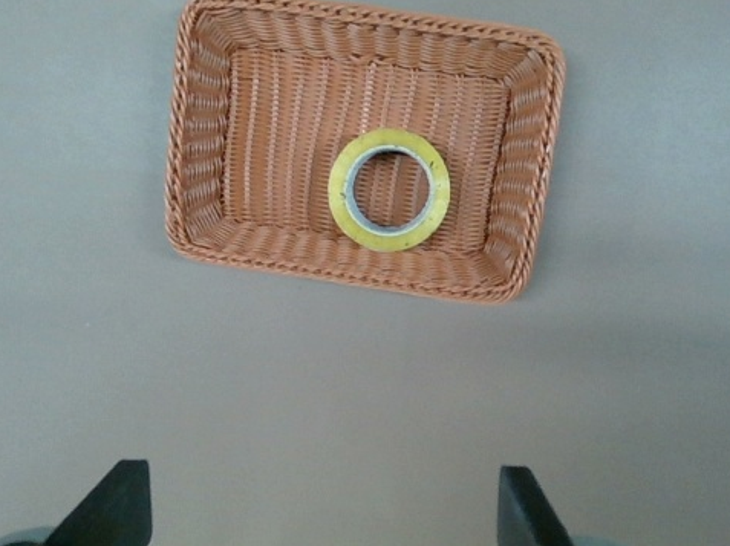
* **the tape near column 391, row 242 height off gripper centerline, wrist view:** up 2.2 inches
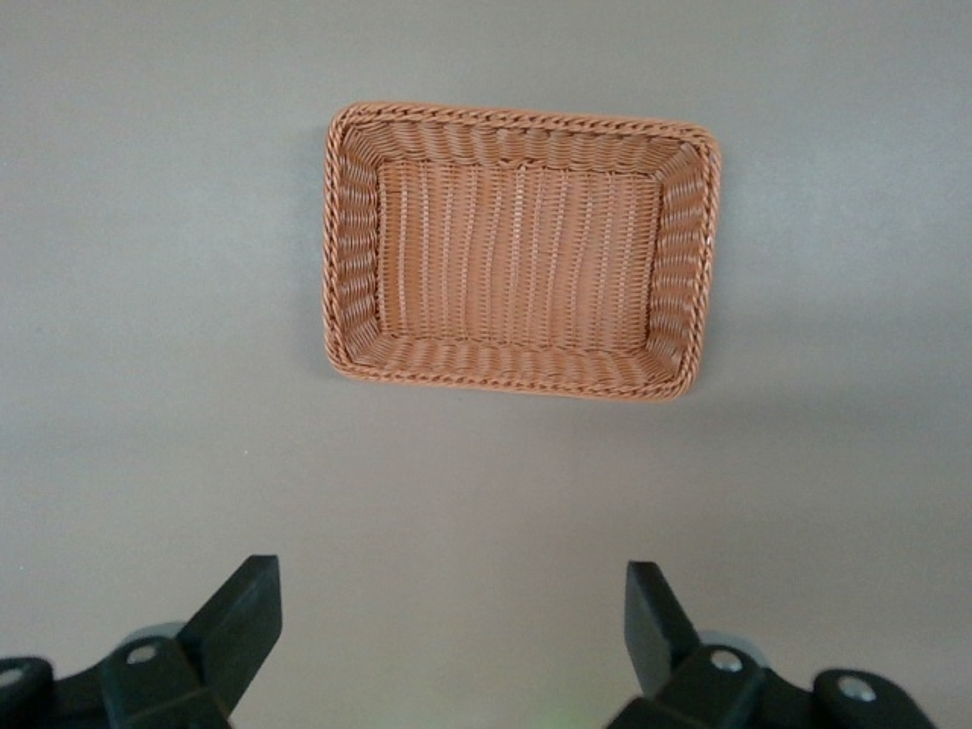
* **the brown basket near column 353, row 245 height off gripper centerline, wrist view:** up 5.7 inches
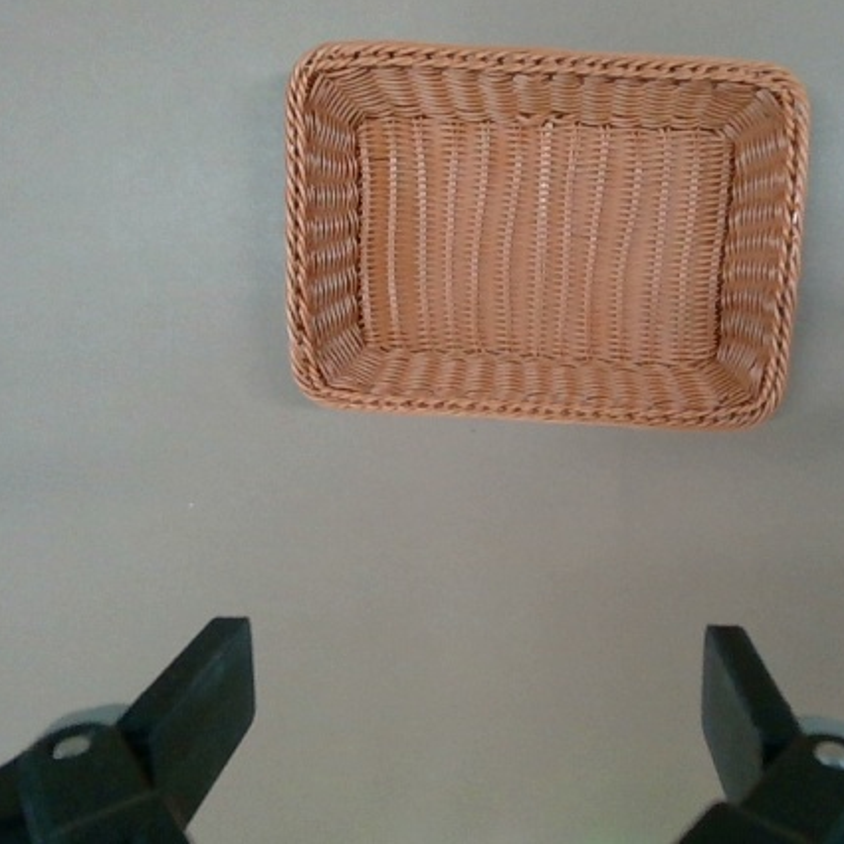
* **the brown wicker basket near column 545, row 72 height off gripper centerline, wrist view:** up 9.1 inches
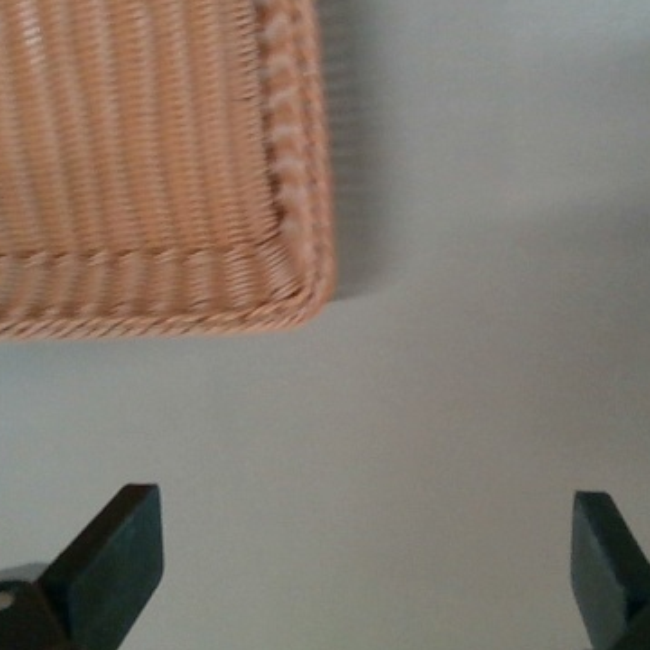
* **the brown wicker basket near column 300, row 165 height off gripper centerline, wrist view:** up 3.8 inches
